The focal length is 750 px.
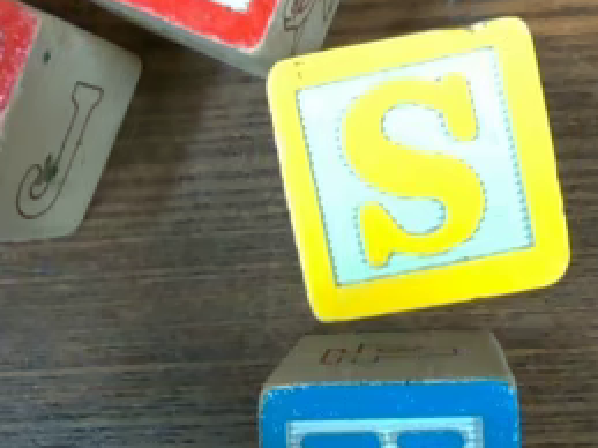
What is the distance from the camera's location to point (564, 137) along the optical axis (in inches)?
4.20

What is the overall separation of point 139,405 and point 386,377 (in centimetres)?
5.1

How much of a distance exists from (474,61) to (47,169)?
5.7cm

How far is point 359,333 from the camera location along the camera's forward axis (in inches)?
4.47

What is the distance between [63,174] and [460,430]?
0.208 ft

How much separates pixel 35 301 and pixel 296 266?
4.2cm

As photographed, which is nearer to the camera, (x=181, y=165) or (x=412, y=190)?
(x=412, y=190)

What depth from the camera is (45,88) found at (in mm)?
94

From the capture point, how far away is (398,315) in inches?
4.43

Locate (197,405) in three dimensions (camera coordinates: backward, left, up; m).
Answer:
(-0.119, 0.015, -0.028)

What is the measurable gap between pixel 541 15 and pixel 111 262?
7.5 centimetres

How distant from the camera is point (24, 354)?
0.405 feet

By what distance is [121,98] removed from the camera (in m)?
0.114

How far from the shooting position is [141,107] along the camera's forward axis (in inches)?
4.65

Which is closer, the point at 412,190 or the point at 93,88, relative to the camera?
the point at 412,190

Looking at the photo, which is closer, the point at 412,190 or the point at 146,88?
the point at 412,190

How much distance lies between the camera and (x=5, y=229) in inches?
3.92

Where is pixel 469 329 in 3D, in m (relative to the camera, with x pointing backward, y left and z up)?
(-0.110, -0.026, -0.016)

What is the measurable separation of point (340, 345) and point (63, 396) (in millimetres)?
48

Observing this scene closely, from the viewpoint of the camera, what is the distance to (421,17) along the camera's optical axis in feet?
0.360

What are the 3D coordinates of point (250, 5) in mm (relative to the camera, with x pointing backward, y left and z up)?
(-84, 5, 24)
